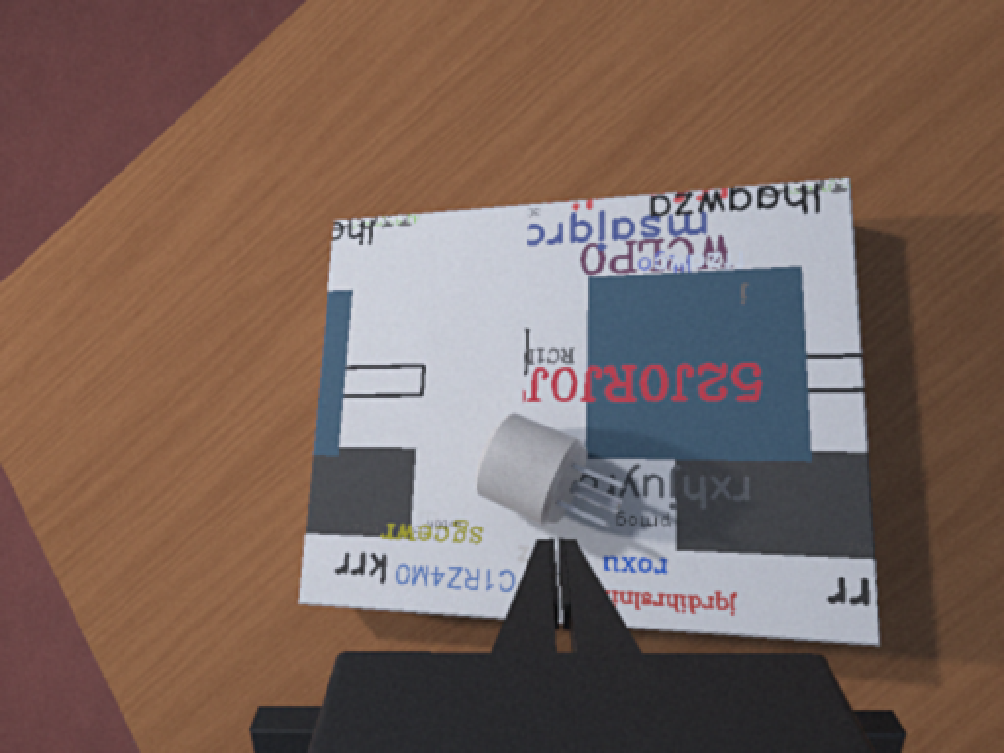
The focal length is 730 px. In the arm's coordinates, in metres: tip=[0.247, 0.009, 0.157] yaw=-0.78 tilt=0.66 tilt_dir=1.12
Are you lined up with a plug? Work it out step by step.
Plug: pixel (538, 471)
Where the gripper would land, going straight down: (592, 547)
Offset right in the picture ≈ -0.011 m
Offset up in the picture ≈ 0.023 m
Picture right, in the arm's axes = (cos(yaw), sin(yaw)) = (cos(-0.78), sin(-0.78)) = (0.711, -0.703)
Picture up, in the arm's axes = (-sin(yaw), cos(yaw)) = (0.703, 0.711)
Move = offset right × picture right + offset up × picture up = -0.011 × (0.711, -0.703) + 0.023 × (0.703, 0.711) = (0.008, 0.024) m
Goal = tip + move = (0.247, 0.009) + (0.008, 0.024) = (0.255, 0.033) m
Distance to move = √(0.008² + 0.024²) = 0.025 m
Lined up (within 0.02 m)? 0.025 ≥ 0.02, so no
